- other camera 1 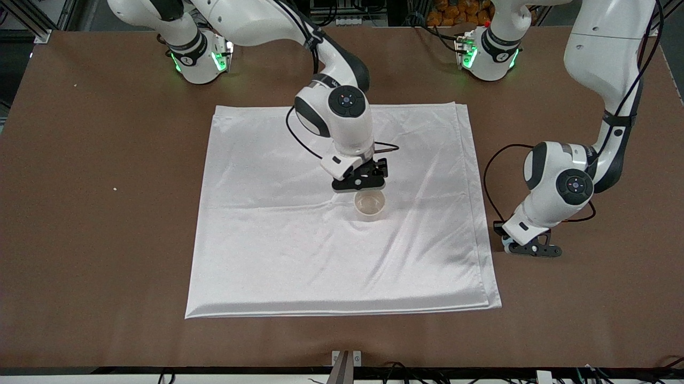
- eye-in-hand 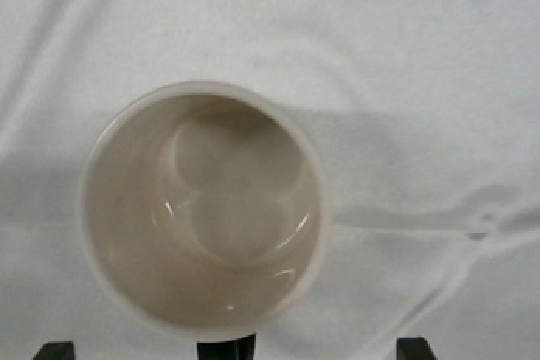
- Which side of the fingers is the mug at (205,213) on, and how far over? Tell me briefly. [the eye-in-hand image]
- Probably 2.4 cm to the left.
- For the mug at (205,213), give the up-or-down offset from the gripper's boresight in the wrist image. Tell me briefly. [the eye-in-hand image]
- A correction of 0.4 cm up.
